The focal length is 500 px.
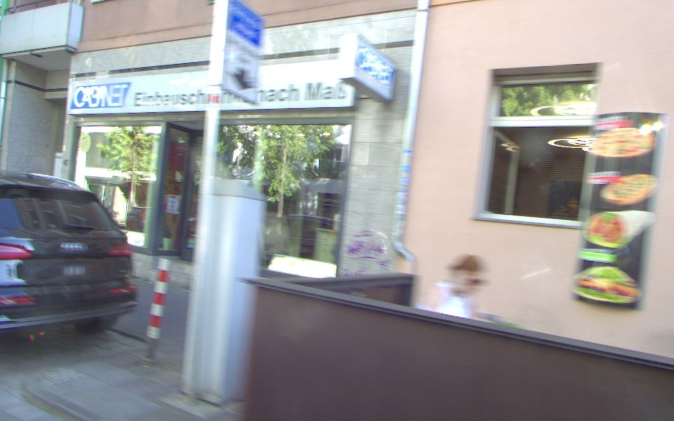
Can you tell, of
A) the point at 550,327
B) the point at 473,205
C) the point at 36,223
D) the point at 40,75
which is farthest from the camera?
the point at 40,75

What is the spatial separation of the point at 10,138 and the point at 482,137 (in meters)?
11.0

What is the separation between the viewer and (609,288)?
17.2ft

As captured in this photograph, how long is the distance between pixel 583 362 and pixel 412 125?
3.34m

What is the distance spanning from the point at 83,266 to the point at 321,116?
3.93 m

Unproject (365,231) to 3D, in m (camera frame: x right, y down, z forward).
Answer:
(0.38, 0.28, 6.79)

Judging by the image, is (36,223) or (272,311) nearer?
(36,223)

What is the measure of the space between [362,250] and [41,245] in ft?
12.6

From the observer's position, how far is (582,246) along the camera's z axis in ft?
17.9

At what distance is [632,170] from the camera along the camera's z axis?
5.23 metres

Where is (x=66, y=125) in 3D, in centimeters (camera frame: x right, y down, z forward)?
(-568, -171, 1054)

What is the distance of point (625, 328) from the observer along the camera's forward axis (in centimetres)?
522

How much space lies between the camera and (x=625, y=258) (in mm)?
5154

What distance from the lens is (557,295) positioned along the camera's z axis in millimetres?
5587

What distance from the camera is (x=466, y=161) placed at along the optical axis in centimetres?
620

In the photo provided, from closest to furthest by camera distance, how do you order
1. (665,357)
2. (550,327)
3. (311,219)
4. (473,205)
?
1. (665,357)
2. (550,327)
3. (473,205)
4. (311,219)

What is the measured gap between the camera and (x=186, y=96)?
8541 mm

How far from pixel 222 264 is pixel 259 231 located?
1.26ft

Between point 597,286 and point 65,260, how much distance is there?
17.2 ft

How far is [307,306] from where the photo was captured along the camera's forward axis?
7.17 metres

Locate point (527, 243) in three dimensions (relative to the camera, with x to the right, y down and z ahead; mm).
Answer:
(2194, 374, 5792)

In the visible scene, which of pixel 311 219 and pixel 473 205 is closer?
pixel 473 205
